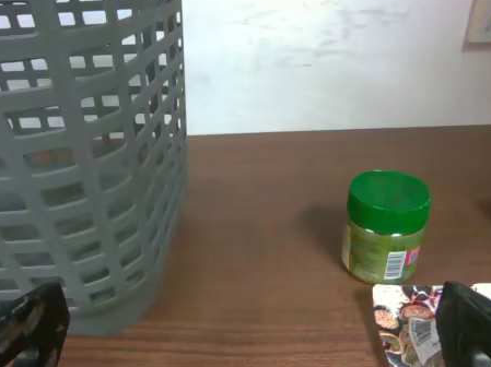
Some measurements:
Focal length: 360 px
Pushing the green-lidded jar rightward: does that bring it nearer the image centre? no
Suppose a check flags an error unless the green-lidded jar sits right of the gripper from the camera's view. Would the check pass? yes
